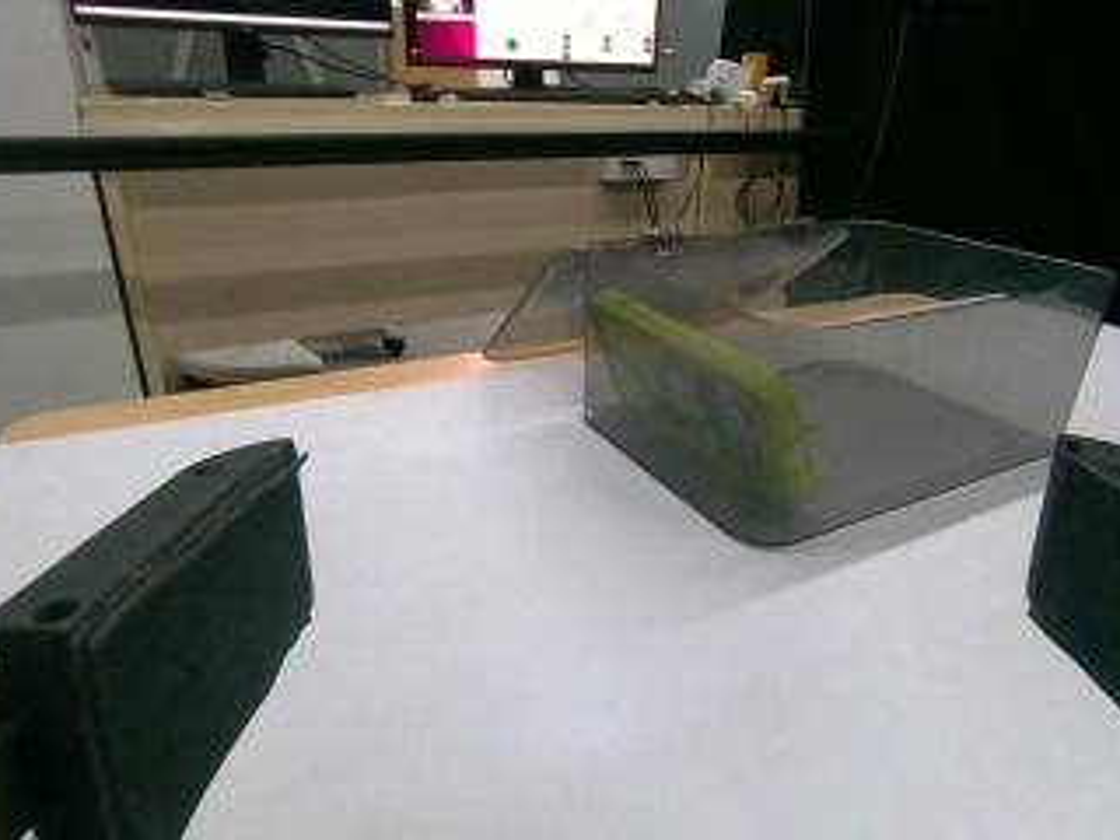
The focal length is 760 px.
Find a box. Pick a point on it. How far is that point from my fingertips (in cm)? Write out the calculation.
Where the fingertips would meet: at (656, 462), depth: about 11.2 cm
Box: at (834, 362), depth: about 28.9 cm
Forward = object depth - fingertip depth = 28.9 - 11.2 = 17.7 cm
Right of the fingertips: about 8.5 cm
Down from the fingertips: about -2.8 cm
Distance = sqrt(forward^2 + right^2 + down^2) = sqrt(17.7^2 + 8.5^2 + (-2.8)^2) = 19.8 cm
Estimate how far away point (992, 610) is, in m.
0.286
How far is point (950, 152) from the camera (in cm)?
156.0
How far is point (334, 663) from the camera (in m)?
0.250
